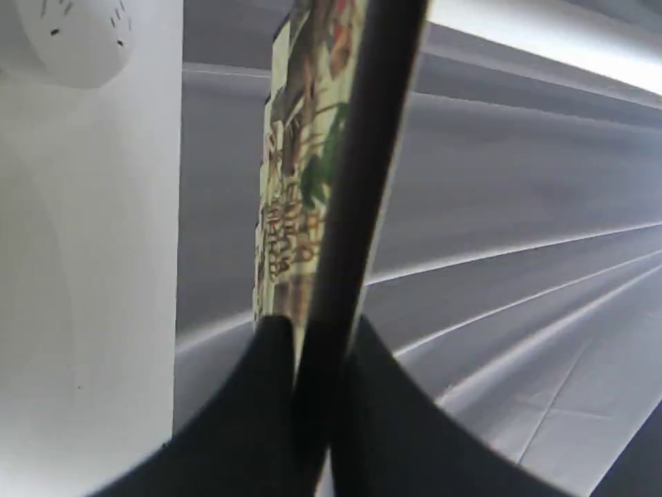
**Which has the larger distance to the camera, the surface at <437, 40> or the surface at <539, 403>? Use a full sentence.**
Of the surface at <437, 40> and the surface at <539, 403>, the one farther from the camera is the surface at <539, 403>.

**I need to know: is the surface at <371, 417> over 150 millimetres from the camera?**
Nope

**Note to self: check how much farther the surface at <59, 471> is from the camera than the surface at <391, 411>. Use a full sentence.**
Measured from the camera, the surface at <59, 471> sits behind the surface at <391, 411> by 357 millimetres.

**From this vantage point, how far off is the surface at <583, 98>? Use a full sentence.**
The depth at the surface at <583, 98> is 1193 millimetres.

**What's the distance between the surface at <583, 98> and the surface at <539, 403>? Use a full sentence.**
The segment joining the surface at <583, 98> and the surface at <539, 403> has a length of 846 millimetres.

**What's the length of the vector from the surface at <59, 471> to the surface at <371, 417>? Use a full sentence.**
In the real scene, the surface at <59, 471> and the surface at <371, 417> are separated by 430 millimetres, point to point.

**Where along the depth axis is the surface at <470, 56>, counting from the camera? Use a full sentence.**
The camera's distance to the surface at <470, 56> comes out to 1164 millimetres.

